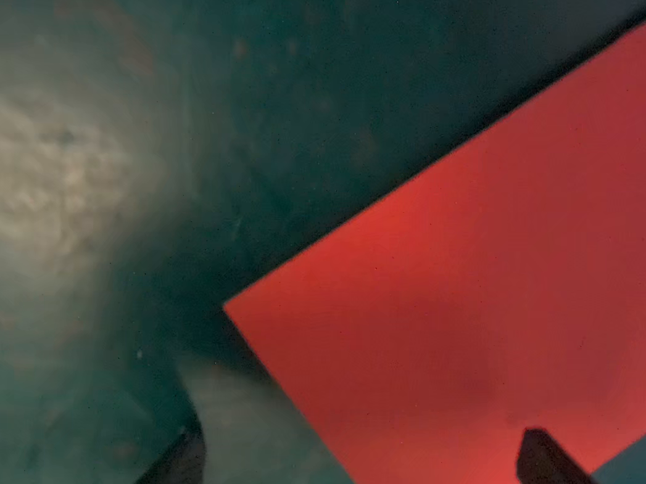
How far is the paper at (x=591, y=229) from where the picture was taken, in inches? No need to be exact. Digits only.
4
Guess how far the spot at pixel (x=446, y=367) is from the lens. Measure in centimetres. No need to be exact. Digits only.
10
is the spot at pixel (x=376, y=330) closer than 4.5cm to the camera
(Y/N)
N
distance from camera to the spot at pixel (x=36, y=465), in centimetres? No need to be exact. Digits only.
9
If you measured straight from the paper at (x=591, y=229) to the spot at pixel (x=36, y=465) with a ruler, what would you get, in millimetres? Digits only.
132
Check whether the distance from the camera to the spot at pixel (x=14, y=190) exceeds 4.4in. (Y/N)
N
